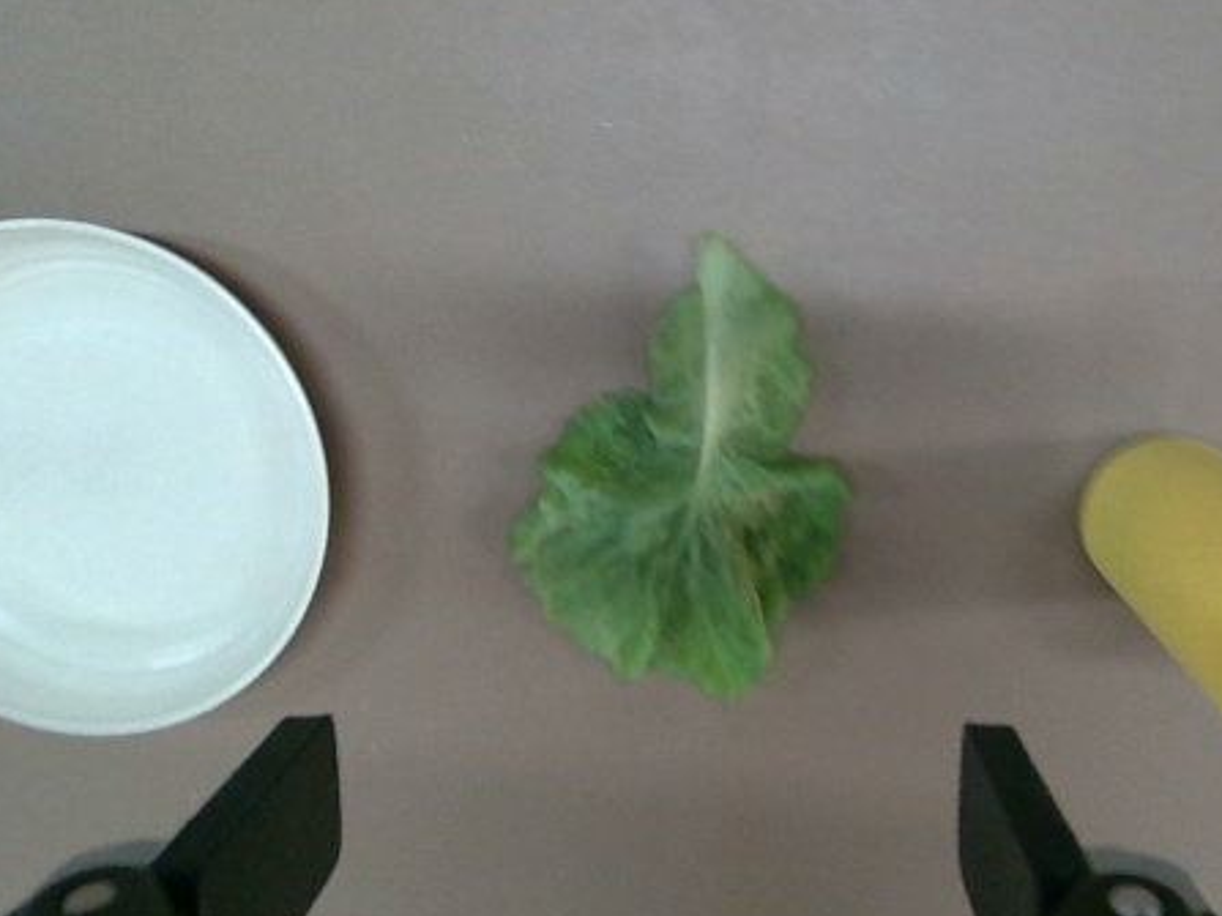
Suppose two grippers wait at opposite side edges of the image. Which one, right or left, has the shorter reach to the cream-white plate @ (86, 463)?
left
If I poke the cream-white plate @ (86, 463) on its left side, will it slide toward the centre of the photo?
yes
